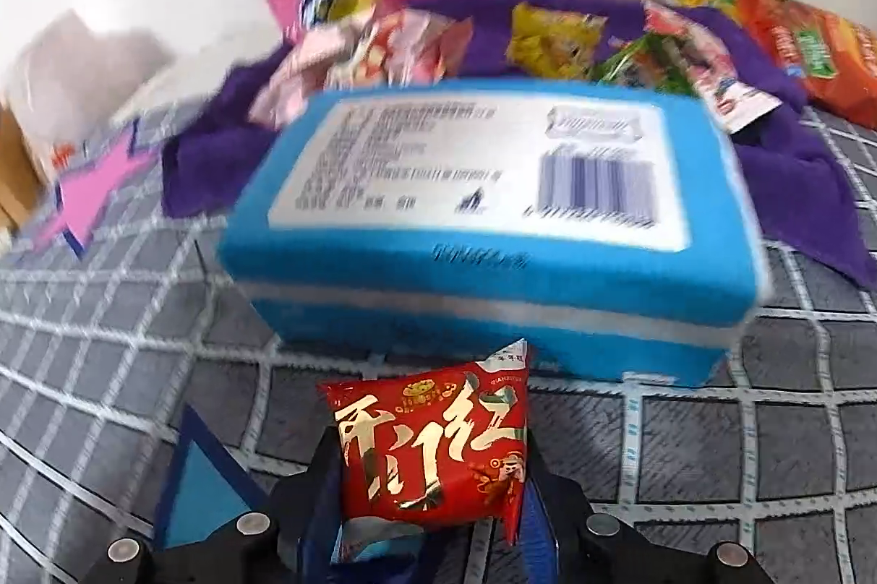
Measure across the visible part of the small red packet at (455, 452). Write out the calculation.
Physical size ≈ 4.4 cm
Endpoints: (344, 474), (526, 439)
Size in the image = √((526 − 344)² + (474 − 439)²) = 185 px
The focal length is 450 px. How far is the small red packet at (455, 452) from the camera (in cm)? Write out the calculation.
Distance from the camera = focal length × physical size ÷ size in the image = 450 × 4.4 ÷ 185 = 10.7 cm
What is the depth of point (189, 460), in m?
0.144
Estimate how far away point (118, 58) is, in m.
0.418
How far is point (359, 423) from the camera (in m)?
0.108
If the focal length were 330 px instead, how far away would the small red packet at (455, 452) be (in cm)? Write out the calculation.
Distance from the camera = focal length × physical size ÷ size in the image = 330 × 4.4 ÷ 185 = 7.8 cm
